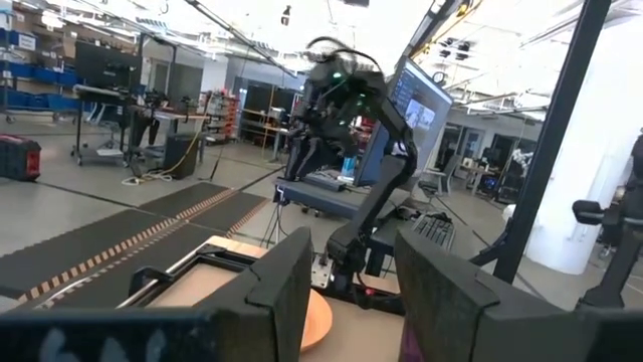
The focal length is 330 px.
Need to know if the surface at (212, 82) is further from the camera than the surface at (31, 174).
1) Yes
2) No
1
What depth does the camera see the surface at (301, 16) at?
1) 5.2m
2) 2.5m
1
the depth at the surface at (390, 153)?
1) 0.4m
2) 0.8m
2
Could you check if the surface at (77, 165) is closer to the camera than 2.3m?
1) Yes
2) No
2
